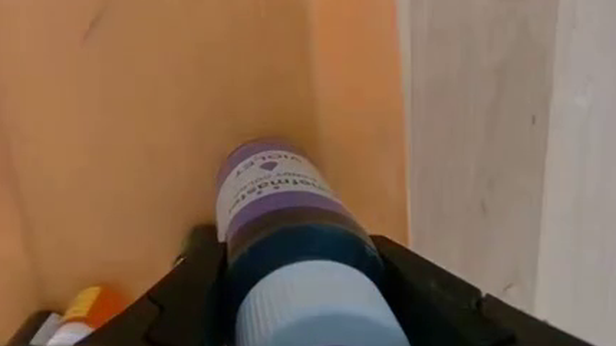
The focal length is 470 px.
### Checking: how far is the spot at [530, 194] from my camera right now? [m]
0.17 meters

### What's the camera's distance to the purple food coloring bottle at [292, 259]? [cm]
8 centimeters

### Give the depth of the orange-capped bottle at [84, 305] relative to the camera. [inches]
6 inches

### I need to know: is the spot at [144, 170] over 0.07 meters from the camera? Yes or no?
yes

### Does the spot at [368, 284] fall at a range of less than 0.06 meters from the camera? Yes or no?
no

